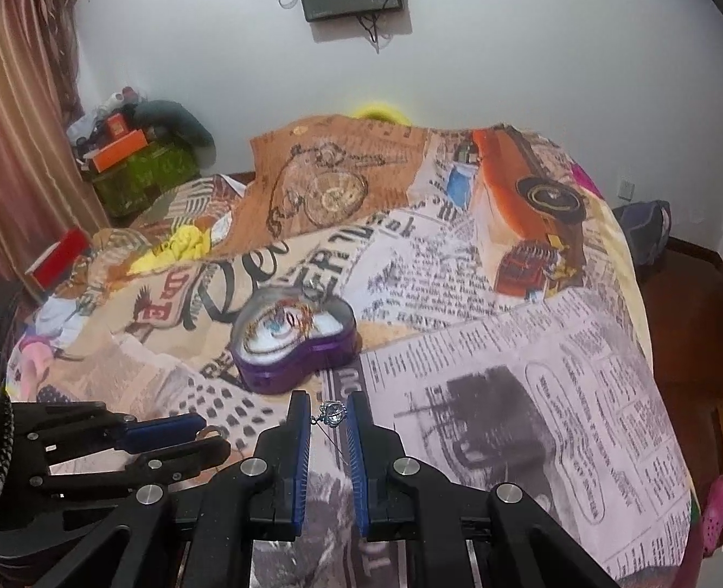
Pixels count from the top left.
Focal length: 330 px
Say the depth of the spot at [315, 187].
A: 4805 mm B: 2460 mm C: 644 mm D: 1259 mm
C
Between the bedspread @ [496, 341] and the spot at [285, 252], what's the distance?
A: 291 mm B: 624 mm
A
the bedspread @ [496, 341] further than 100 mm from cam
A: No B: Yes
B
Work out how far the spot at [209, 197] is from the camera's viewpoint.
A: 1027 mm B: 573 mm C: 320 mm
A
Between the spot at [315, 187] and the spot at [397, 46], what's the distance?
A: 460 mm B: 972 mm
B
